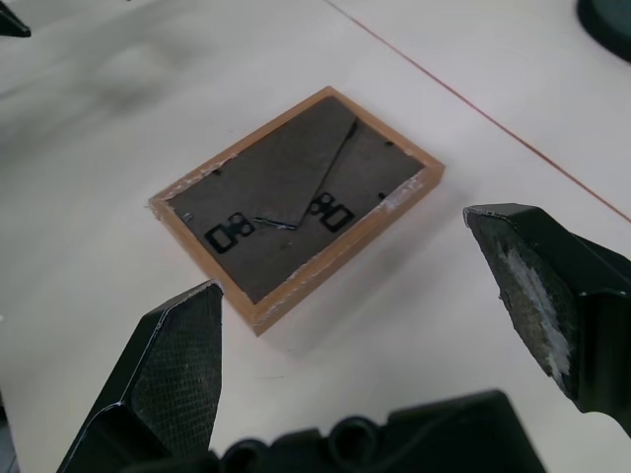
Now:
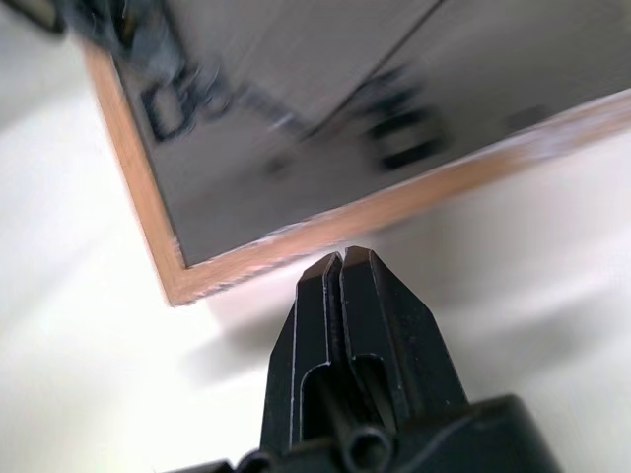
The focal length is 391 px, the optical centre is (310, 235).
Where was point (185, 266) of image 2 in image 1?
moved
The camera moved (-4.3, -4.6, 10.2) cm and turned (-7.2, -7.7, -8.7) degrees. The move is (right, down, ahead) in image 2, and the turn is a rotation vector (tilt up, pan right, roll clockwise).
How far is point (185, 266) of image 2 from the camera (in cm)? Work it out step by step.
Match in image 1: it moved, so can't triangulate
Estimated depth ≈ 11.8 cm
